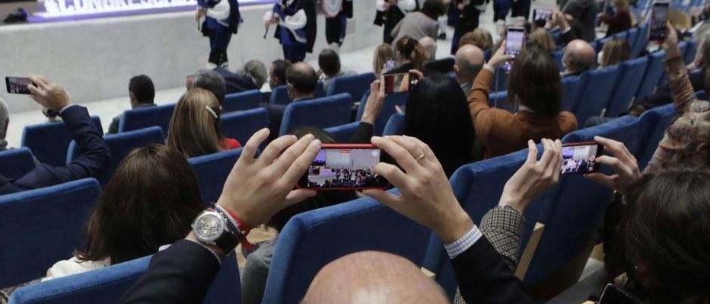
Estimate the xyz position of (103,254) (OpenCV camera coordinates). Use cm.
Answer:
(-60, 24, 150)

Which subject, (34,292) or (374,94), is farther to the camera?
(374,94)

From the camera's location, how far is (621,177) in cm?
146

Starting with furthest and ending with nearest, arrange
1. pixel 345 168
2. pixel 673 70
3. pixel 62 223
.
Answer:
1. pixel 673 70
2. pixel 62 223
3. pixel 345 168

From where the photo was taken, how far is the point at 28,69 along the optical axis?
5.96m

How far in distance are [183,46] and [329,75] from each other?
109 inches

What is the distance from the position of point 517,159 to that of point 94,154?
1.73 metres

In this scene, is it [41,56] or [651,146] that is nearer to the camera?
[651,146]

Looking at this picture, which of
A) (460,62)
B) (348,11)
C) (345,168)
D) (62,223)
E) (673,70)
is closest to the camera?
(345,168)

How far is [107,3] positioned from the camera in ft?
24.2

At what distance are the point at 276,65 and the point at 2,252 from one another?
10.3 ft

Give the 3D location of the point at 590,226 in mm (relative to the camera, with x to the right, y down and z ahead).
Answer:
(946, 299, 2508)

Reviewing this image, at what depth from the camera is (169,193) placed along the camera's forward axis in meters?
1.47

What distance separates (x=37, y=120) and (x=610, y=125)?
5.07 meters

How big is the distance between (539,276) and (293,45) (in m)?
5.46

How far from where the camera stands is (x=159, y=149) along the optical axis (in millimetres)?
1507

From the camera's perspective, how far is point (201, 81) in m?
3.60

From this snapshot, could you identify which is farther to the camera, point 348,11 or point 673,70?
point 348,11

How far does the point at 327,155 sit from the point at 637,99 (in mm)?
4712

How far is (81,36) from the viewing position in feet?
20.4

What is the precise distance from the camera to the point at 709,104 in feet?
8.10

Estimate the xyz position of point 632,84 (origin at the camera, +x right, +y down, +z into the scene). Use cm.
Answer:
(210, -51, 475)

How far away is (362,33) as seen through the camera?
9729 mm
